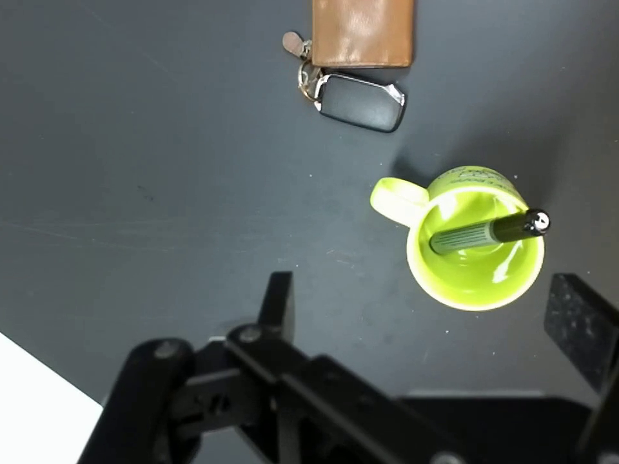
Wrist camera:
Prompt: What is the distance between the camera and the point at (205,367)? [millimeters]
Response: About 112 millimetres

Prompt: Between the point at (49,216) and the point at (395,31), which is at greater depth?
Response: The point at (49,216)

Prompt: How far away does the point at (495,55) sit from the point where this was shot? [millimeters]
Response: About 355 millimetres

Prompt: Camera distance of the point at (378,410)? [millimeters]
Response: About 82 millimetres

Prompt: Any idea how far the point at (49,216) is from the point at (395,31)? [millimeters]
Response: About 405 millimetres

